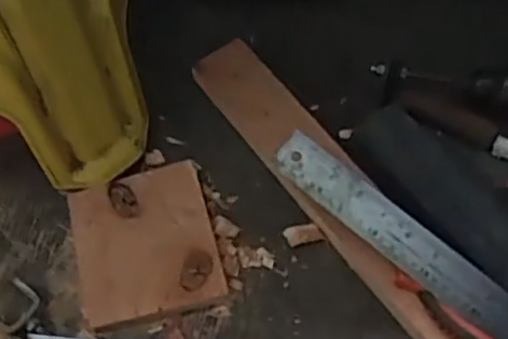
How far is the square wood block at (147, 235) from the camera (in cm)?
57.6
